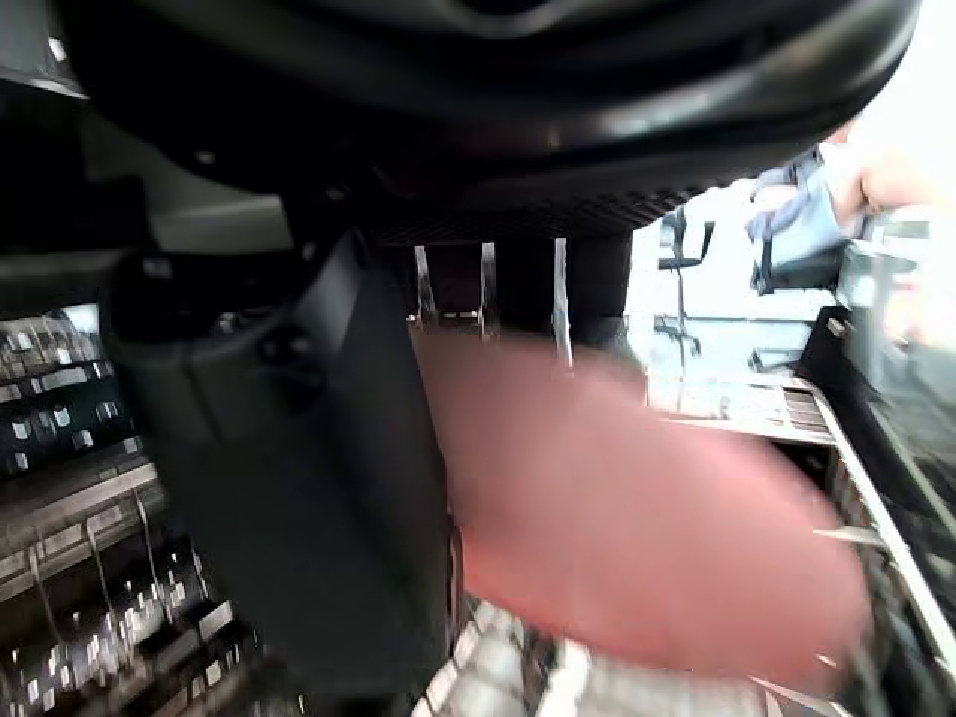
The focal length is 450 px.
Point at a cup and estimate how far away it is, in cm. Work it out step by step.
Position in the image: (628, 510)
Endpoints: (558, 635), (671, 422)
Size in pixels = sqrt((671 - 558)**2 + (635 - 422)**2) = 241 px
True size ~ 5.1 cm
Distance from the camera = focal length * true size / size in pixels = 450 * 5.1 / 241 = 9.5 cm
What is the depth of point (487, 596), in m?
0.10
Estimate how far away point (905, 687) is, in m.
0.15
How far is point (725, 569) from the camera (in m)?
0.09
